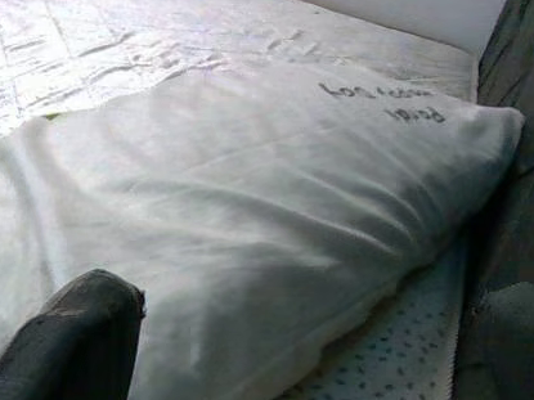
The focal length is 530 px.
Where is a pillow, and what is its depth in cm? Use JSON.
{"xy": [268, 201], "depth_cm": 34.4}
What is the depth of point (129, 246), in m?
0.290
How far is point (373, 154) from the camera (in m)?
0.425
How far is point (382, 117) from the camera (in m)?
0.468
